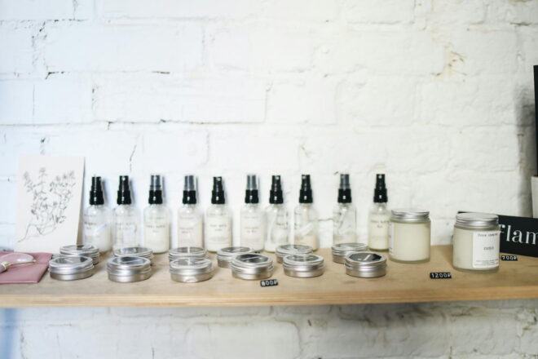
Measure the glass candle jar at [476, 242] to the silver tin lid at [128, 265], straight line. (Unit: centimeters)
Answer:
Around 50.1 cm.
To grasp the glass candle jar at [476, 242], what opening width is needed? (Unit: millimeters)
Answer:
About 65 mm, judging by the image.
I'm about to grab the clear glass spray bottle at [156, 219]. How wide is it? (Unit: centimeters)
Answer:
I'd say 4.3 cm.
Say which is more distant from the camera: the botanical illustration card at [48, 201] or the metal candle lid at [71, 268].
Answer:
Looks like the botanical illustration card.
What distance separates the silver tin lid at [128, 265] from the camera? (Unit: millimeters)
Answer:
The depth is 1005 mm.
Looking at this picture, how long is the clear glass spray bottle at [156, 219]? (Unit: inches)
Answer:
Around 5.0 in, longest side.
